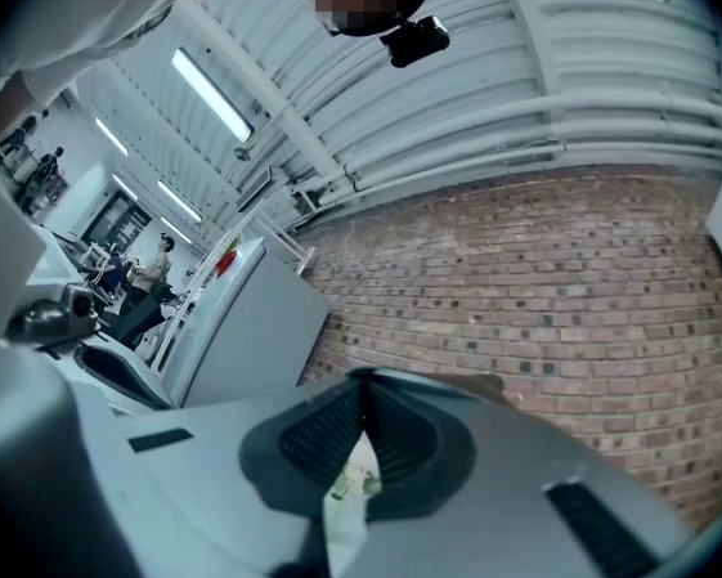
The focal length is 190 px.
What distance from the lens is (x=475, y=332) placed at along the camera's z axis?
28.02 inches

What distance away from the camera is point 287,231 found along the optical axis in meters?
2.638

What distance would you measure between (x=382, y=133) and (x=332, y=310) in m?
1.602

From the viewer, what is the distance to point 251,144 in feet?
5.493

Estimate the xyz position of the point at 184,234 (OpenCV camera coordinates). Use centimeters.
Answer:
(-555.7, -157.5, 476.9)

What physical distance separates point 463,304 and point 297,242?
6.673ft

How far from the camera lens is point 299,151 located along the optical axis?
1.876 m

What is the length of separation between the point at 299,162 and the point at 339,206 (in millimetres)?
774

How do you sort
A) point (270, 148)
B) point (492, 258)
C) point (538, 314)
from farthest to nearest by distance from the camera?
1. point (270, 148)
2. point (492, 258)
3. point (538, 314)

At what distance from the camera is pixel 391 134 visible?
1.429 metres

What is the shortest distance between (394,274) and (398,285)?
8.7cm

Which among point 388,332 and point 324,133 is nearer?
point 388,332

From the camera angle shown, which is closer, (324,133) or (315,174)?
(324,133)

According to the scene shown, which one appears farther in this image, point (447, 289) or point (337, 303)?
point (337, 303)

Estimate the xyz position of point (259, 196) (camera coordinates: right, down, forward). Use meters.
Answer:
(-1.414, -1.255, 2.338)

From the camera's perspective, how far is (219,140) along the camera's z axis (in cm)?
196.0

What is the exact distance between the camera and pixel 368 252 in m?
1.386

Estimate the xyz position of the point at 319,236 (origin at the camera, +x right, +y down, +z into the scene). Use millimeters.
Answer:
(-450, -569, 2039)

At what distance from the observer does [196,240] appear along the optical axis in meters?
5.157

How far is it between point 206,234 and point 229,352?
6.305 meters

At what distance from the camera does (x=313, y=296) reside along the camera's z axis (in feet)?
3.473

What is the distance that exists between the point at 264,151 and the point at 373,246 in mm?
2030

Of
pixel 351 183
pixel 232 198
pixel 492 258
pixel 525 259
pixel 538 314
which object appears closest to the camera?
pixel 538 314
